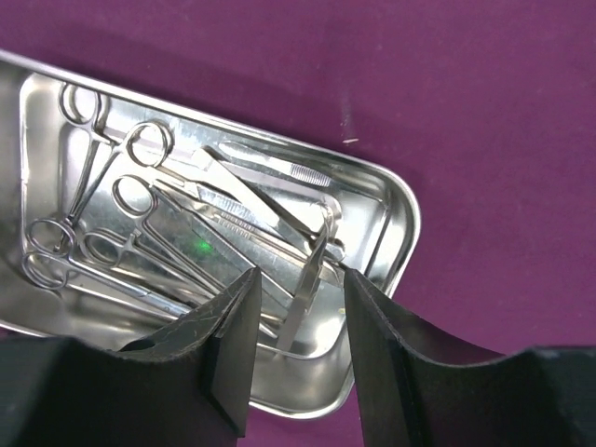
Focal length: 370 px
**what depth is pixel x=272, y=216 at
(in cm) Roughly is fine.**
I'd say 22 centimetres.

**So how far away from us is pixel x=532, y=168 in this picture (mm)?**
194 millimetres from the camera.

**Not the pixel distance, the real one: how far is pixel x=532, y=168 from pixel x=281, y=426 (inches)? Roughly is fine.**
About 10 inches apart.

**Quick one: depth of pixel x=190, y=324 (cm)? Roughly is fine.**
Its depth is about 9 centimetres.

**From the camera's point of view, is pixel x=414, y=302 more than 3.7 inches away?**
Yes

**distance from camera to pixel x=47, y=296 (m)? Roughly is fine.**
Somewhere near 0.26 metres.

